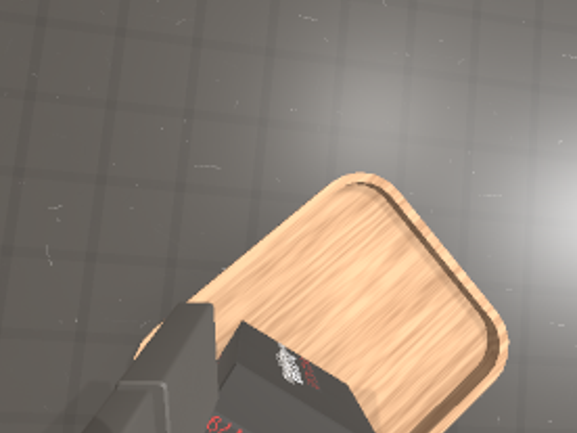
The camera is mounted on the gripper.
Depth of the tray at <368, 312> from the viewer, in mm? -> That's 269 mm.
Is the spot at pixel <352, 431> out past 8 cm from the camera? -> Yes
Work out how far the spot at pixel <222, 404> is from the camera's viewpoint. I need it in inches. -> About 7.2 in from the camera.
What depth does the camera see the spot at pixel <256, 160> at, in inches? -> Around 10.6 in.
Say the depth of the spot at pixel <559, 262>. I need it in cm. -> It's roughly 27.9 cm from the lens.
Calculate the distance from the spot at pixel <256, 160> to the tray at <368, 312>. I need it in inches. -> About 4.0 in.
